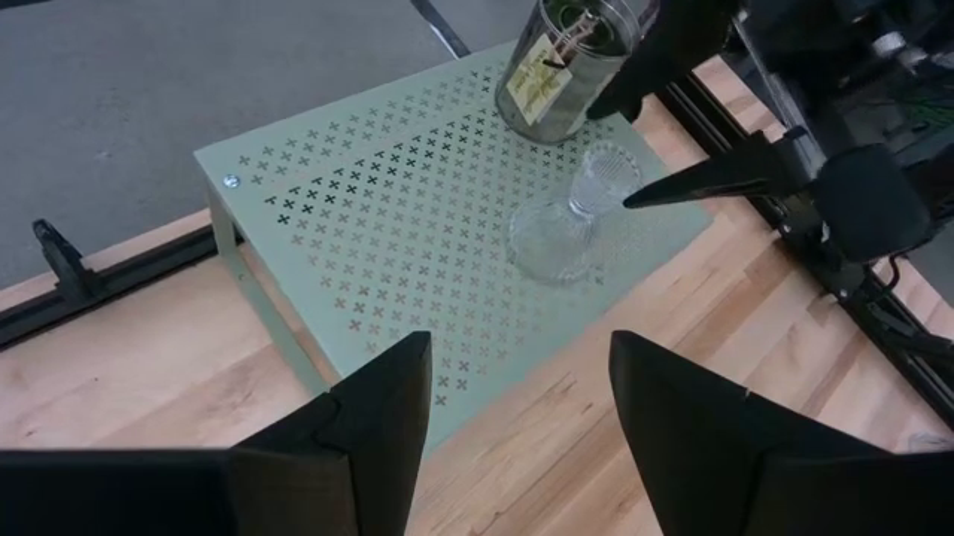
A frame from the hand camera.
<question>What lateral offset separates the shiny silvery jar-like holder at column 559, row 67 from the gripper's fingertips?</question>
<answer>4.0 centimetres to the right</answer>
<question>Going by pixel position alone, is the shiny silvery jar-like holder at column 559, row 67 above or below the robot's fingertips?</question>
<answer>Above</answer>
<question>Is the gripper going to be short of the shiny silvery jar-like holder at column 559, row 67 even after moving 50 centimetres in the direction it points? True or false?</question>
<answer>False</answer>
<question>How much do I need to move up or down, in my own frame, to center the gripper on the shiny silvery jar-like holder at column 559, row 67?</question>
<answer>7.4 centimetres up</answer>
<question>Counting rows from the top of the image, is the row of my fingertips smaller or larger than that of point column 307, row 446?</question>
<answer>Smaller</answer>
